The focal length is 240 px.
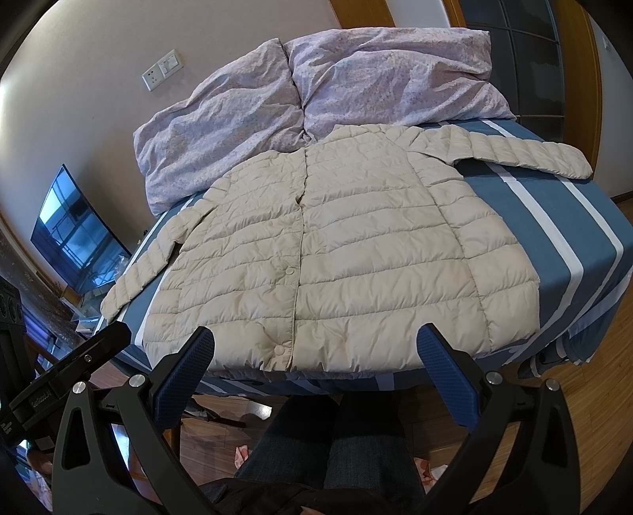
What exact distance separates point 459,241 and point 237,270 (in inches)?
10.93

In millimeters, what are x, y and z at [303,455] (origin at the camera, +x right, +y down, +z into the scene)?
(-21, 349, 328)

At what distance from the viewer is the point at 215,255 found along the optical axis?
376mm

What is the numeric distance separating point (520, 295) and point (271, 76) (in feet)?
2.408

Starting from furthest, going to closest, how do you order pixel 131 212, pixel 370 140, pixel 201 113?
pixel 131 212 → pixel 201 113 → pixel 370 140

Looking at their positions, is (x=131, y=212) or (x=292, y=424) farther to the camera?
(x=131, y=212)

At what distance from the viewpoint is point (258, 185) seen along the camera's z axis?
49.3 cm

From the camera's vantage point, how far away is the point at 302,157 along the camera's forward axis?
20.76 inches

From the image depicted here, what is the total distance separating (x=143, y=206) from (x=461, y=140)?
4.157ft

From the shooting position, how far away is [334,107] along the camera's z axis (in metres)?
0.551

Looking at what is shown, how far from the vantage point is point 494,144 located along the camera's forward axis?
0.342 meters

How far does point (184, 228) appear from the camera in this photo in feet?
1.546

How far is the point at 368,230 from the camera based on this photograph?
29.1cm

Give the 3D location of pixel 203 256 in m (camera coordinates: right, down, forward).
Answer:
(-0.188, -0.002, 0.380)

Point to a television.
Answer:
(75, 237)

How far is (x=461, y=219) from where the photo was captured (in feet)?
0.820

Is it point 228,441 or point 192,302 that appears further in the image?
point 228,441

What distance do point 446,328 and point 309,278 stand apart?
15.6 centimetres
